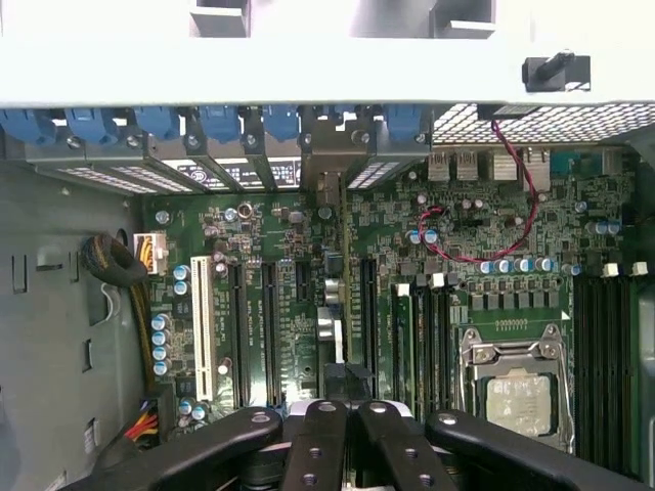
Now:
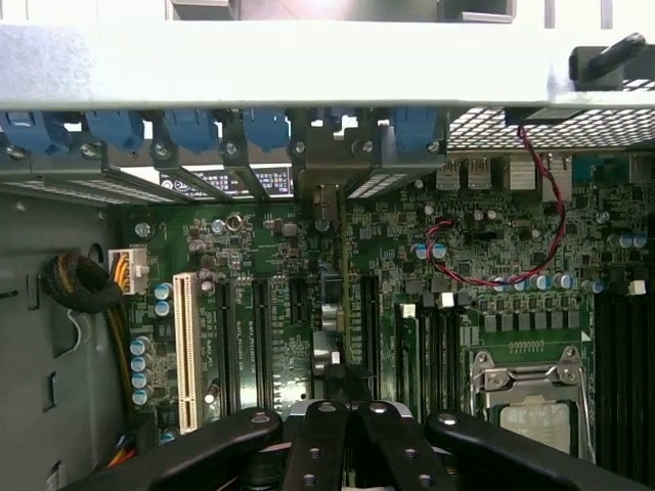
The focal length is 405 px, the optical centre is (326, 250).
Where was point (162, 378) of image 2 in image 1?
[179, 352]
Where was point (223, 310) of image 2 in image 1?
[235, 289]
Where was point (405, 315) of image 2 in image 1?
[400, 294]
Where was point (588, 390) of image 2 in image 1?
[568, 364]
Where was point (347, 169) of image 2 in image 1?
[348, 155]
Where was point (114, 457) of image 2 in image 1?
[138, 420]
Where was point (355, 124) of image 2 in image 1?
[354, 117]
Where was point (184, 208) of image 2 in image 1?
[200, 197]
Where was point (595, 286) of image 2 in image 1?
[573, 269]
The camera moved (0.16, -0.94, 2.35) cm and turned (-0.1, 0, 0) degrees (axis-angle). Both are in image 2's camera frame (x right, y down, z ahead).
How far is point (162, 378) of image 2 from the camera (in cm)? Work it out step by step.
Same point in image 1: (179, 352)
Lens distortion: small
With the camera's turn undone = (179, 352) rotated by (0.1, 0, 0) degrees = (179, 351)
Disparity in y = 351 - 378 = -27 px
Pixels from centre = 351 - 250 = 101 px
Depth = (focal length * move down - pixels from centre * move ahead) / disparity = (405 * (-0.94) - 101 * 2.35) / (-27) = (-380.7 - 237.35) / (-27) = -618.05 / (-27) = 22.9 cm
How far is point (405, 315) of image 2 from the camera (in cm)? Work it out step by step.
Same point in image 1: (400, 294)
Lens distortion: small
With the camera's turn undone = (400, 294) rotated by (0.1, 0, 0) degrees = (400, 293)
Disparity in y = 293 - 315 = -22 px
Pixels from centre = 293 - 250 = 43 px
Depth = (focal length * move down - pixels from centre * move ahead) / disparity = (405 * (-0.94) - 43 * 2.35) / (-22) = (-380.7 - 101.05) / (-22) = -481.75 / (-22) = 21.9 cm
